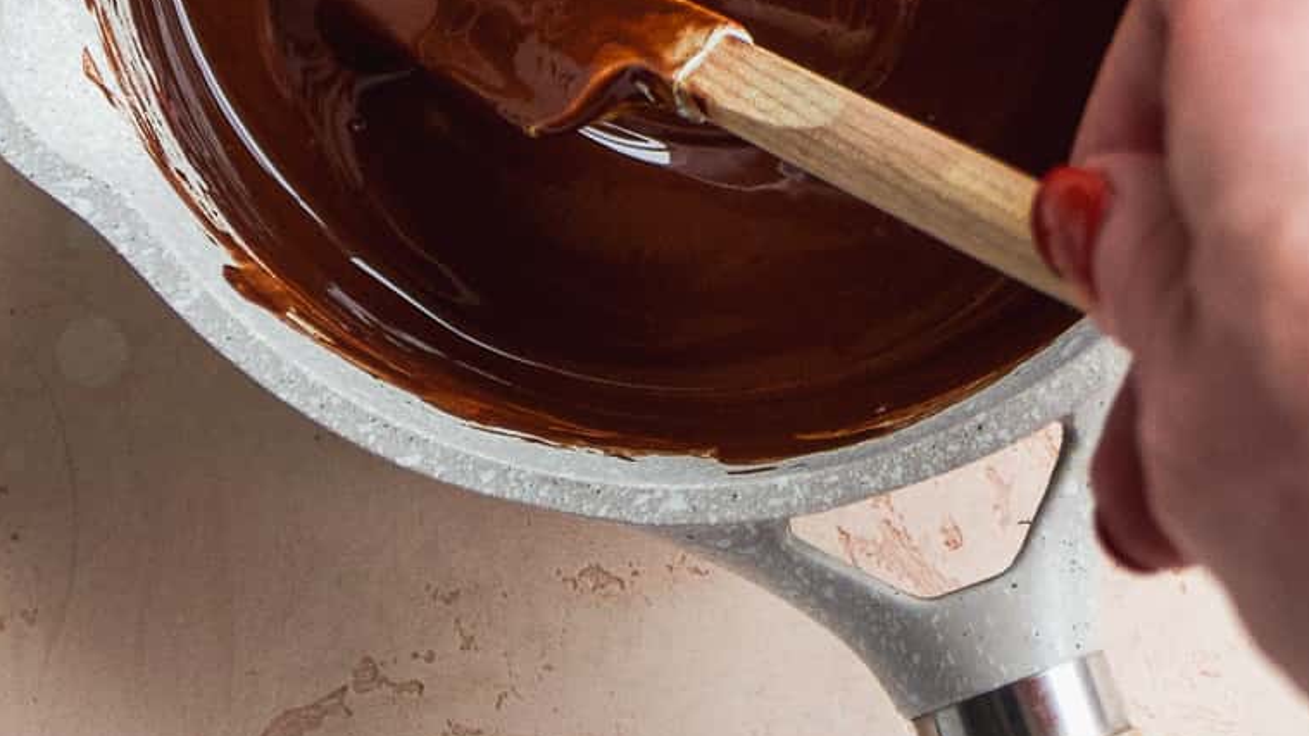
> How far off is the metal ferrule on handle at (x=1021, y=723) from whoever took this picture?
37.8 centimetres
